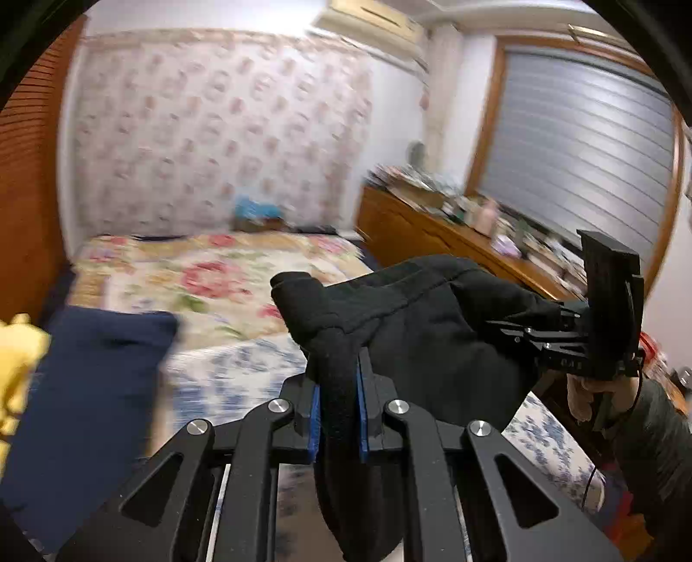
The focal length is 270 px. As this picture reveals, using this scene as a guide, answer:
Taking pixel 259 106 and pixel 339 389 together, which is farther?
pixel 259 106

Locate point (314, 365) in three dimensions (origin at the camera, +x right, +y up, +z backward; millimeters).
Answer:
(-10, -28, -97)

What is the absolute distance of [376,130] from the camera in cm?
182.1

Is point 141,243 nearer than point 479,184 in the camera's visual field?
Yes

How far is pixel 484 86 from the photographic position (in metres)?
1.31

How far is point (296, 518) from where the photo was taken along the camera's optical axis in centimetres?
16.9

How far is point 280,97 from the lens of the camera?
1.42 metres

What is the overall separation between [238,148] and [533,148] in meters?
1.94

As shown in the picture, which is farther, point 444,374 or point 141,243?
point 141,243

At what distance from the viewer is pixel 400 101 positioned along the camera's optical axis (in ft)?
5.69

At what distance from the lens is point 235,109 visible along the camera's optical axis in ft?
4.41

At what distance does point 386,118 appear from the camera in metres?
1.79

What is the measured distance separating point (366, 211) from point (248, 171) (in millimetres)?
962

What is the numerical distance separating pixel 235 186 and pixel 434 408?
6.090ft

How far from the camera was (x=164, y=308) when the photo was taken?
701mm

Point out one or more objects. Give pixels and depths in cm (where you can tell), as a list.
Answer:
- wooden sideboard [454, 246]: 137.8 cm
- pink-flowered quilt [207, 276]: 90.6 cm
- navy pillow [82, 389]
- small black garment [432, 328]
- blue-flowered white cover [233, 371]

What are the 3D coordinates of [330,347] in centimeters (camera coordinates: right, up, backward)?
(-0.4, -2.1, -9.9)

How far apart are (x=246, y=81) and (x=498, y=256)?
1842mm
